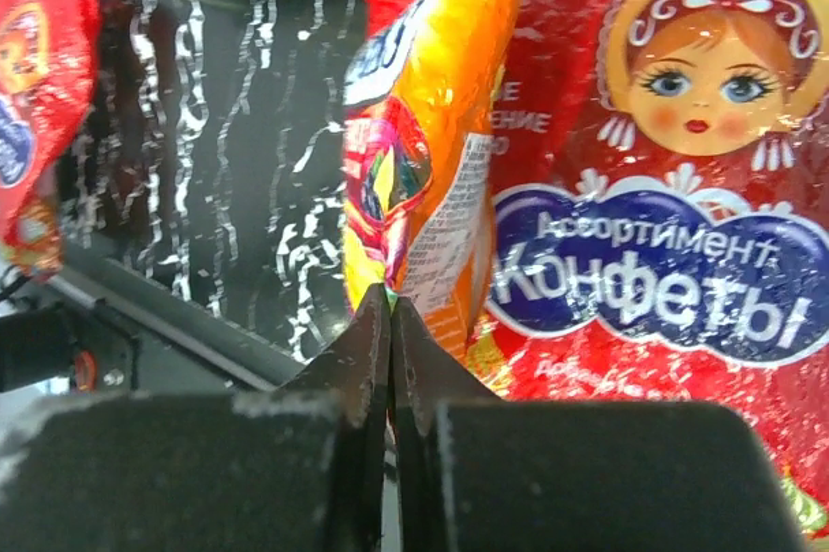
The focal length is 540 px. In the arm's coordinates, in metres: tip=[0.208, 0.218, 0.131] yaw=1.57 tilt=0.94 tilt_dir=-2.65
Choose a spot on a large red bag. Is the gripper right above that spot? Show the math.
Large red bag: pixel (660, 167)
Where the gripper would land: (486, 277)
Offset right in the picture ≈ 0.058 m
Offset up in the picture ≈ 0.040 m
Picture right, in the arm's axes = (cos(yaw), sin(yaw)) = (cos(1.57), sin(1.57)) = (0.001, 1.000)
Picture up, in the arm's axes = (-sin(yaw), cos(yaw)) = (-1.000, 0.001)
Move = offset right * picture right + offset up * picture up = 0.058 * (0.001, 1.000) + 0.040 * (-1.000, 0.001) = (-0.040, 0.058) m
New position = tip + move = (0.208, 0.218) + (-0.040, 0.058) = (0.168, 0.276) m
Distance to move = sqrt((-0.040)^2 + 0.058^2) = 0.070 m
Lined up (within 0.02 m)? 0.070 >= 0.02, so no
